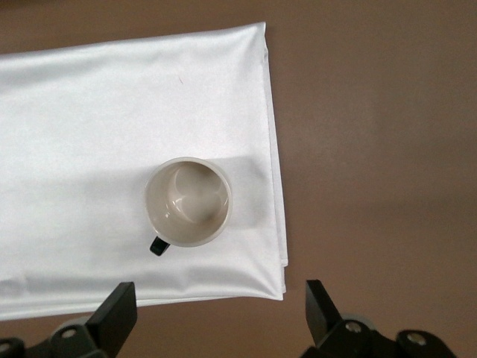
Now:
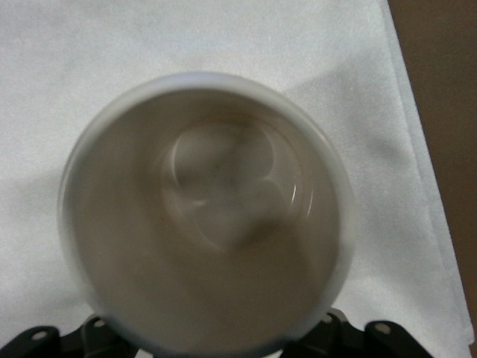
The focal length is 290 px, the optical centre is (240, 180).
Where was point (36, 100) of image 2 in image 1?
[115, 120]
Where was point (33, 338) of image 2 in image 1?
on the gripper
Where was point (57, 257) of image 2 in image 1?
[104, 195]
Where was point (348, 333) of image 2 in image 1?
on the gripper
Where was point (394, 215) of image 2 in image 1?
[263, 204]
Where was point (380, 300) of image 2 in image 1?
[251, 241]
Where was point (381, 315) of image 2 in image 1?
[251, 248]
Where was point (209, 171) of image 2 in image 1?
[188, 168]
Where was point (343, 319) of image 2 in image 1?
on the gripper
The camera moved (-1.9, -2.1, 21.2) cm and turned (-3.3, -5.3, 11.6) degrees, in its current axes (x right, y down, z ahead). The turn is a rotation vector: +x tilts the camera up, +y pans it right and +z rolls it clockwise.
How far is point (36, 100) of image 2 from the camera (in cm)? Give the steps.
In image 1: (115, 120)
Lens distortion: small
With the camera's turn undone = (115, 120) rotated by (3.3, 5.3, -11.6) degrees = (134, 128)
Parallax in x = 134 − 36 = 98 px
Pixels from centre = 134 − 240 = -106 px
Depth = (focal length × move right − pixels from centre × move ahead) / parallax = (290 × (-1.9) − (-106) × 21.2) / 98 = (-551 − (-2247.2)) / 98 = 1696.2 / 98 = 17.3 cm
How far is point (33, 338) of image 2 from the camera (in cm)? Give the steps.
In image 1: it moves with the camera, so can't triangulate
Estimated depth ≈ 9.9 cm
